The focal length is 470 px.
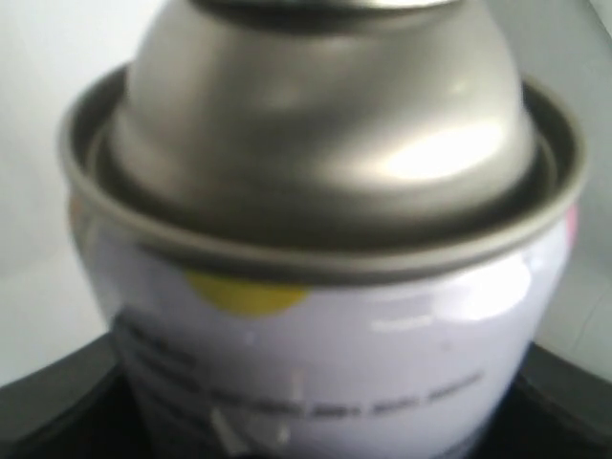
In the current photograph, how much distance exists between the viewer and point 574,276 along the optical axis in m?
0.717

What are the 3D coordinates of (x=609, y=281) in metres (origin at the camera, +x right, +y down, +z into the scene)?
(0.439, 0.103, 0.686)

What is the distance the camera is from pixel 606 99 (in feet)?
1.972

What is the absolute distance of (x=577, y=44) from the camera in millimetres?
598

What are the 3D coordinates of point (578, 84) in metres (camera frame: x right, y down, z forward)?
(0.353, -0.163, 0.616)

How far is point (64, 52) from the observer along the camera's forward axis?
0.174 metres

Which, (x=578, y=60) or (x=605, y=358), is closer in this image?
(x=578, y=60)

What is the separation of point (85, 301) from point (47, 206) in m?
0.038

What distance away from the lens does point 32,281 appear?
0.165 meters

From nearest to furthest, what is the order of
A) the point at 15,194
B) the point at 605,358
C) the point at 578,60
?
the point at 15,194
the point at 578,60
the point at 605,358

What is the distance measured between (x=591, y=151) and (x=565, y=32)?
15.9 centimetres

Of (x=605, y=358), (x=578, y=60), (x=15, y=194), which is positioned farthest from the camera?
(x=605, y=358)

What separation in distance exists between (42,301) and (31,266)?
13 millimetres

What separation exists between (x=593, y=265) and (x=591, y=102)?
0.238 meters

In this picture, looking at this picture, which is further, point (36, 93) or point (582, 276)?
point (582, 276)

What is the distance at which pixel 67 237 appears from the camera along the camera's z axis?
17.4 centimetres

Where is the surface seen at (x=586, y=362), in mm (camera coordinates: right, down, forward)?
(446, 242, 754)

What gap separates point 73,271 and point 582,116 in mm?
654

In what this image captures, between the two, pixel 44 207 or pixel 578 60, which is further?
pixel 578 60

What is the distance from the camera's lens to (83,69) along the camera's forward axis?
17.8 cm

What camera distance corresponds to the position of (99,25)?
18.3 cm

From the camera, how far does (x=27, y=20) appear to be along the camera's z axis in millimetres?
164

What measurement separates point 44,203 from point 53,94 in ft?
0.129
